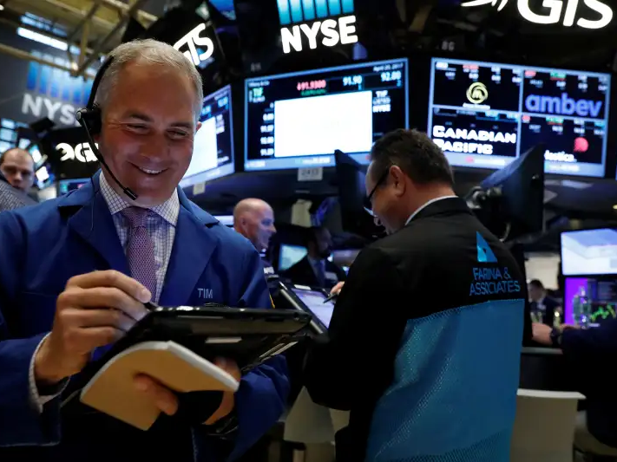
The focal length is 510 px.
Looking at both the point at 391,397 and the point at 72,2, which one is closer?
the point at 391,397

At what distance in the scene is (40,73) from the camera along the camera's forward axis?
9.80 meters

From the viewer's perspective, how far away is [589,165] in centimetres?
361

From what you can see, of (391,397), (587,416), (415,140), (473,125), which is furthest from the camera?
(473,125)

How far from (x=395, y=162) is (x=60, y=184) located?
637 cm

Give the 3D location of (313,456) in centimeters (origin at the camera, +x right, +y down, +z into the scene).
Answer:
(3, 134, 303)

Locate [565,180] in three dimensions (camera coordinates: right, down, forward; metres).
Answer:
(1.86, -0.36, 3.65)

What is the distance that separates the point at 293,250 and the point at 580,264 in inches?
101

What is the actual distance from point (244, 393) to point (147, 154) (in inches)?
20.2

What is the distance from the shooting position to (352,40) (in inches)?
145

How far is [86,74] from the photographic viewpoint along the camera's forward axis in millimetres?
9105

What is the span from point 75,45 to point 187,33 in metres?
6.47

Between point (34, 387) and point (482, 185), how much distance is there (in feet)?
7.79

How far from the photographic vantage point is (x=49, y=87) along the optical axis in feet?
32.7

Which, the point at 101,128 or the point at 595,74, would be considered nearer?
the point at 101,128

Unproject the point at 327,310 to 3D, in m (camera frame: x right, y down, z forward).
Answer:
(0.10, 0.41, 2.61)

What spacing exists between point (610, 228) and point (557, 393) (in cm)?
268

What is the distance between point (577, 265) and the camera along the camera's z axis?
4.52 metres

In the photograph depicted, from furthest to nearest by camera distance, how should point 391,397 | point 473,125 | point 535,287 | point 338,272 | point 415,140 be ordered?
point 535,287 > point 338,272 > point 473,125 > point 415,140 > point 391,397

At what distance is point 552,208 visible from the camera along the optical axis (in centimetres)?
476

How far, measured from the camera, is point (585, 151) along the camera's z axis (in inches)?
141

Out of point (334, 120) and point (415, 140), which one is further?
point (334, 120)

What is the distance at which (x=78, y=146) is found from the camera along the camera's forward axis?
6.91m
